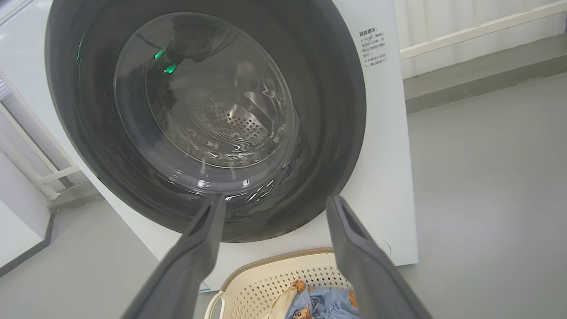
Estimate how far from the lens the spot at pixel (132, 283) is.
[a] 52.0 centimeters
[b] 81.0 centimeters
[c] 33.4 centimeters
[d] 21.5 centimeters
b
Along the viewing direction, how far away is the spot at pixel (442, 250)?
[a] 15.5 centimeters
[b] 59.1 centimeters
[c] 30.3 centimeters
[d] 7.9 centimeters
b
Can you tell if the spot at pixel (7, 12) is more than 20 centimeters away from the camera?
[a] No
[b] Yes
b
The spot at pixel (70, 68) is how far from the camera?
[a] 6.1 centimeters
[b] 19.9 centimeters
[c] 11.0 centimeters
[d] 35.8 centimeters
d
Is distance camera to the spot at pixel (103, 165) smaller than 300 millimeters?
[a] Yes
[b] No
b
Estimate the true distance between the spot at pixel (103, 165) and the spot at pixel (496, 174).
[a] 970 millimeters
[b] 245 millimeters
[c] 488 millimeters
a
